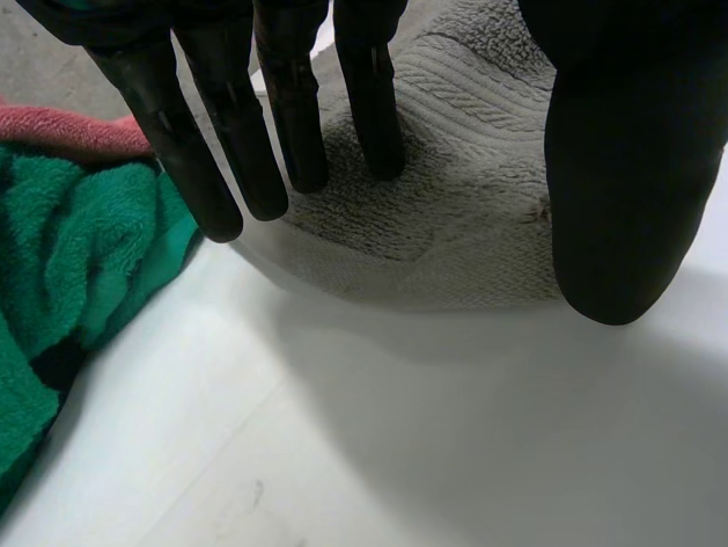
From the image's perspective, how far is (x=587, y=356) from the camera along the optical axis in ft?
0.456

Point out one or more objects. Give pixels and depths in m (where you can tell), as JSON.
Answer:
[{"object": "grey towel", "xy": [458, 204]}, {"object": "green cloth", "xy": [65, 262], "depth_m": 0.222}]

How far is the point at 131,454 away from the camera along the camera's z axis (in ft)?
0.588

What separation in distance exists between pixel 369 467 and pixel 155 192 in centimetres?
22.3

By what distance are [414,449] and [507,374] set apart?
3.7 centimetres

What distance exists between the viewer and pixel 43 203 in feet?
0.776

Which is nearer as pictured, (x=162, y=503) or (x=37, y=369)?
(x=162, y=503)

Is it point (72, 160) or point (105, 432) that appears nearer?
point (105, 432)

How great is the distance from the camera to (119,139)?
29.0 cm

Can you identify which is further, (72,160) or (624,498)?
(72,160)

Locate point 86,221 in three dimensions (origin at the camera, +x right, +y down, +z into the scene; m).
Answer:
(-0.138, -0.026, 0.225)

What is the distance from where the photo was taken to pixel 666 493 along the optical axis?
11.3cm

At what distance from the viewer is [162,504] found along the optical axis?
0.161m

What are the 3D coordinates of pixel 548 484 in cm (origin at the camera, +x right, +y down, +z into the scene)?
(5.0, 5.8, 12.2)

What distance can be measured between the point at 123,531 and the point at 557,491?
0.148 m

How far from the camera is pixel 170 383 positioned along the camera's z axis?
0.641 ft

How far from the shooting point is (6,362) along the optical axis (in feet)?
0.602
